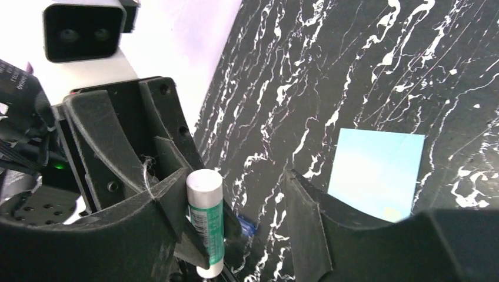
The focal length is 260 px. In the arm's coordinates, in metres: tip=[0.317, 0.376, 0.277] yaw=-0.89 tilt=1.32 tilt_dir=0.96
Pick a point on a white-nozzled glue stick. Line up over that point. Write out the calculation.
White-nozzled glue stick: pixel (205, 179)
Spot straight below the gripper: (392, 201)
Error right in the image ~ -0.004 m
Error up in the image ~ -0.005 m, ignoring height (the point only appears above the landing spot because of the viewpoint)
Image right, in the arm's axes = (cos(yaw), sin(yaw)) = (cos(-0.89), sin(-0.89)) = (0.629, -0.777)
Image up, in the arm's axes = (-sin(yaw), cos(yaw)) = (0.777, 0.629)
Move = error right * image right + error up * image up = -0.004 * (0.629, -0.777) + (-0.005) * (0.777, 0.629) = (-0.006, 0.000) m
Goal = tip + move = (0.317, 0.376) + (-0.006, 0.000) = (0.311, 0.376) m
Distance to move = sqrt((-0.006)**2 + 0.000**2) = 0.006 m
Lined up before the move (within 0.02 m)? 0.006 < 0.02, so yes
